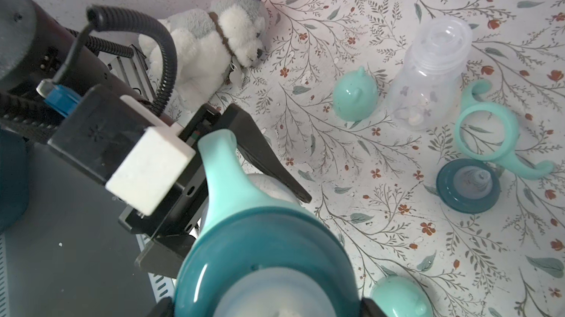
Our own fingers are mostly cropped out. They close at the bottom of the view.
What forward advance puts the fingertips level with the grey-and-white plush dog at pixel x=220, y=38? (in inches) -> 16.6
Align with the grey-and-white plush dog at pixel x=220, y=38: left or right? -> left
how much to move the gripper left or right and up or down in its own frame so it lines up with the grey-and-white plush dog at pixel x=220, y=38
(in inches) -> left 3.3 / up 3.3
